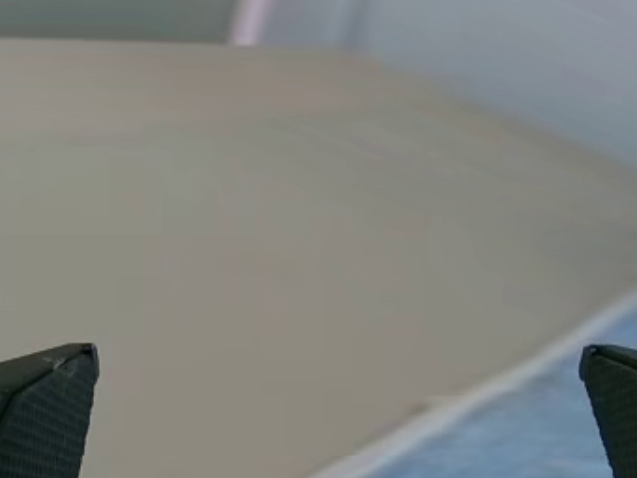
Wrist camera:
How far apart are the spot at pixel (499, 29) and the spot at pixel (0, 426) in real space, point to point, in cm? around 89.3 cm
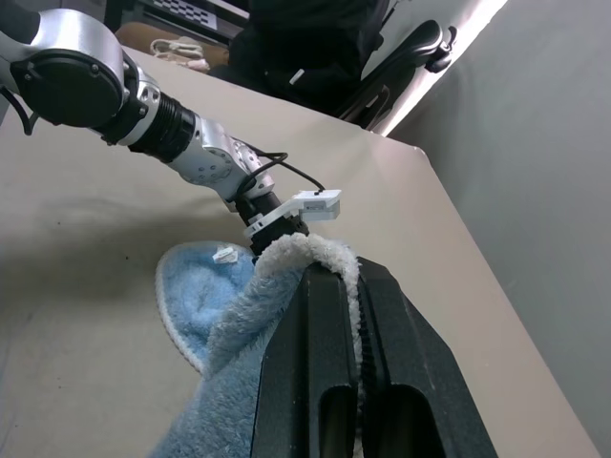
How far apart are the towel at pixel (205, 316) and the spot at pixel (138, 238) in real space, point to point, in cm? around 11.2 cm
